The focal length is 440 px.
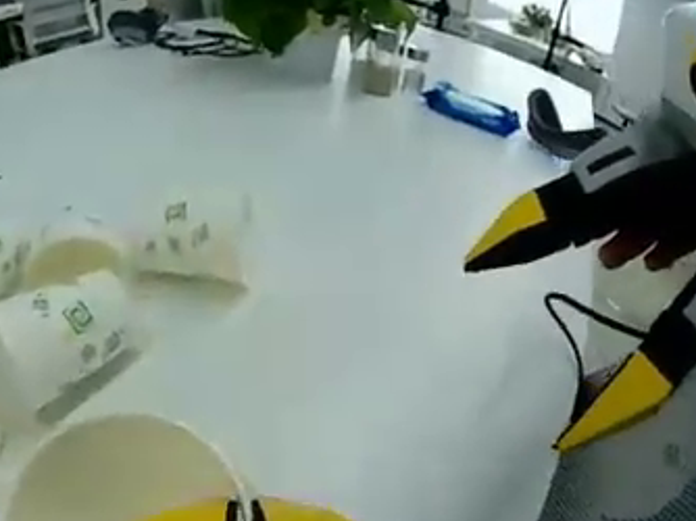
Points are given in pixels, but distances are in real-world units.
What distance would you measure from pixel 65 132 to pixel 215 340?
1.374 feet

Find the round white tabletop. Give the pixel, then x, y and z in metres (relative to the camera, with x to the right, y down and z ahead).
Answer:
(394, 315), at (0.037, 0.041, 0.337)

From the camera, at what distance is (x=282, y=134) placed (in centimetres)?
55.9

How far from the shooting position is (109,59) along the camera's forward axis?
2.584ft

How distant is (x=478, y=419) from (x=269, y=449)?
0.465 ft

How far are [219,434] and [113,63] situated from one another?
0.846 meters

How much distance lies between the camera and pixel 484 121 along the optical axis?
0.728 m

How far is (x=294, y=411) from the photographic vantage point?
255mm

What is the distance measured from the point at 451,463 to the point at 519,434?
0.202 feet

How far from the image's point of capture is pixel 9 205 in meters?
0.349

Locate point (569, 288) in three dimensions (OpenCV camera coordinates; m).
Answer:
(0.235, 0.024, 0.420)

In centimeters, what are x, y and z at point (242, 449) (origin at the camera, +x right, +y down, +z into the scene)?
(-5.6, 10.6, 22.8)

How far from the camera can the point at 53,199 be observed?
14.52 inches

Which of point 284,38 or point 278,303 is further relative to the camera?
point 284,38

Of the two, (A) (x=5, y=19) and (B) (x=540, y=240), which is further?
(A) (x=5, y=19)

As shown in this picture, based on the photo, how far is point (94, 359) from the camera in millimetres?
213

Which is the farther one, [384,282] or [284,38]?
[284,38]

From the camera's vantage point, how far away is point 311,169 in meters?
0.492

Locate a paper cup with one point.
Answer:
(121, 505)
